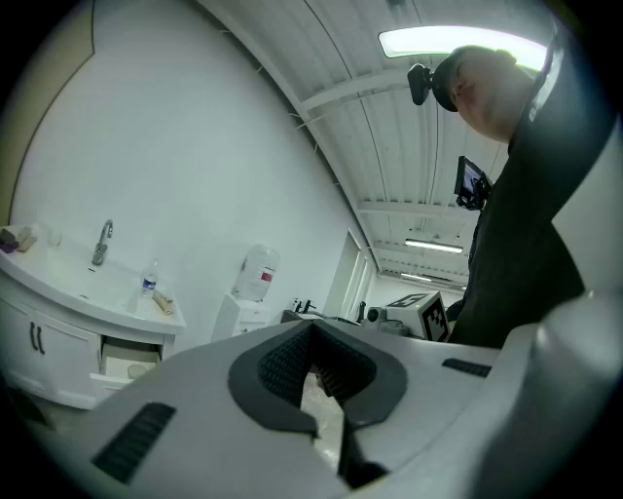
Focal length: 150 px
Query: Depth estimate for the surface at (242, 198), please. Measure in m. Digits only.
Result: 1.11
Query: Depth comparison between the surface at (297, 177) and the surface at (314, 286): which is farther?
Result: surface at (314, 286)
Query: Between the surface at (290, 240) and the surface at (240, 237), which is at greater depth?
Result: surface at (290, 240)
